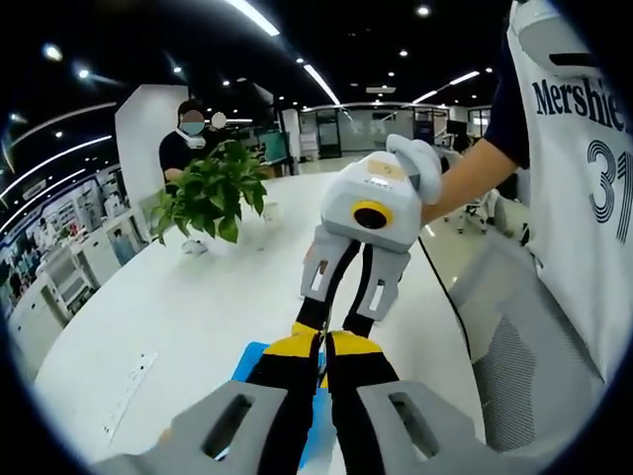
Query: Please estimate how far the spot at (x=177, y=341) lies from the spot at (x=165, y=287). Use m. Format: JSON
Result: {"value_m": 0.247}
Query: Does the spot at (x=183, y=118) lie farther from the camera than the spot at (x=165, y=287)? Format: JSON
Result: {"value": true}
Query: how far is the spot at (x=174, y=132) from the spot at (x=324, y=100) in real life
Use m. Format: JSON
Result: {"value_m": 5.523}
